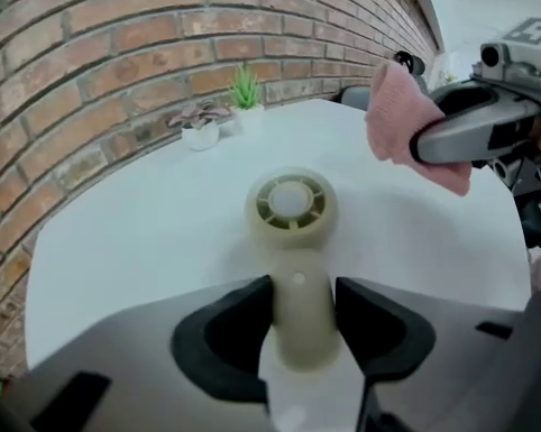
Q: Along the viewing direction, how far away is the spot at pixel x=173, y=136? A rough figure will do. Use a full sentence.
A: The estimated depth of the spot at pixel x=173, y=136 from the camera is 0.31 meters.
Q: What's the depth of the spot at pixel x=364, y=140 in this frame? A rough figure will do. Use a full sentence.
A: In camera coordinates, the spot at pixel x=364, y=140 has a depth of 0.26 meters.
Q: Is the spot at pixel x=203, y=233 out past 0.2 meters from the camera?
A: no
Q: Where along the depth axis is the spot at pixel x=383, y=213, counting from the camera? A rough figure will do. Use a full sentence.
A: Along the camera's viewing axis, the spot at pixel x=383, y=213 is 0.15 meters out.
